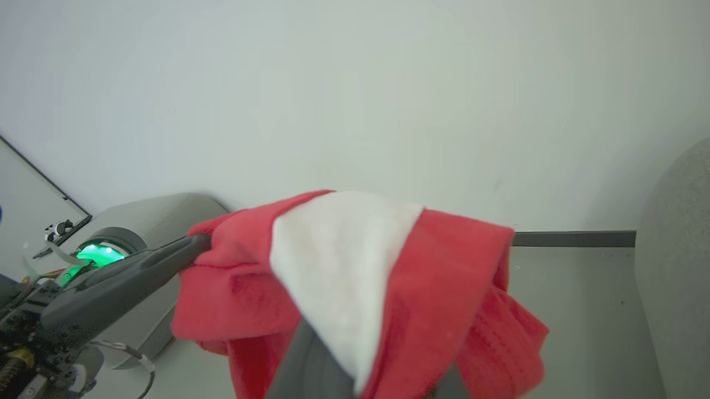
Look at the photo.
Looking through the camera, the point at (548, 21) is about 0.291m away.
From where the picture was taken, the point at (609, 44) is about 0.290m away.
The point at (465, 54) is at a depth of 0.331m.
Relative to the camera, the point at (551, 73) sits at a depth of 0.317m.
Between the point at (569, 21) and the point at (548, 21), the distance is 0.021m.
